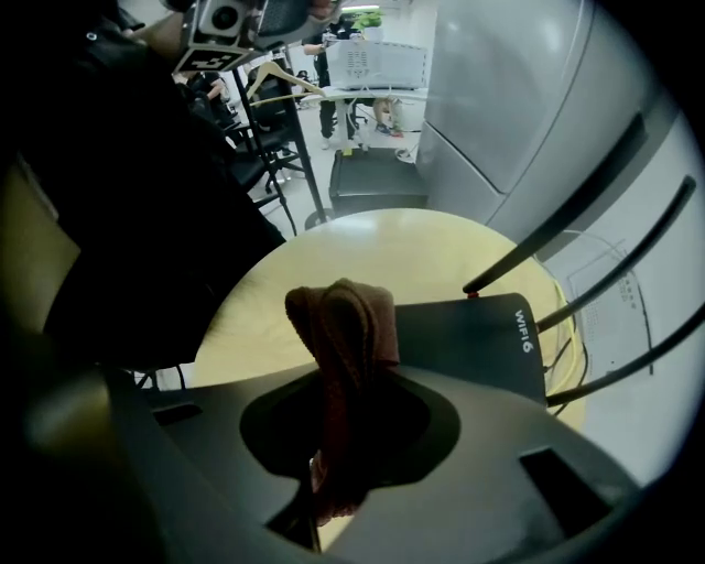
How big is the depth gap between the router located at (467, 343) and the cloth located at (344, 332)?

2.9 centimeters

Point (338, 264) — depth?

20.7 centimeters

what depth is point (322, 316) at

8.6 centimeters

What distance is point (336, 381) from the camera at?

8.2 centimeters

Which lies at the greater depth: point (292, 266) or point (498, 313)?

Point (292, 266)

